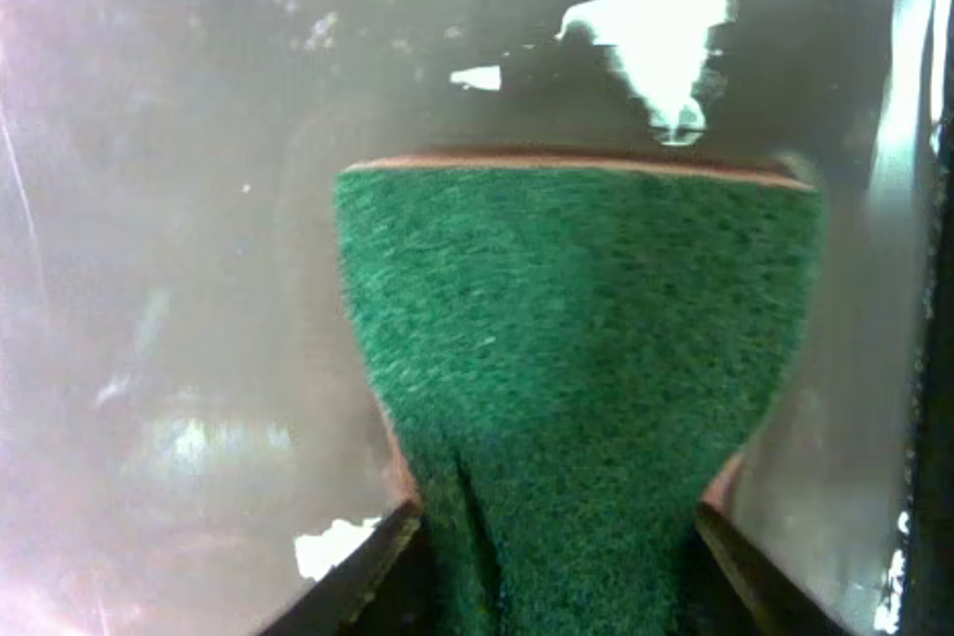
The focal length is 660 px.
sideways and up-down end effector shift to the green sponge: 3 millimetres to the right, 38 millimetres up.
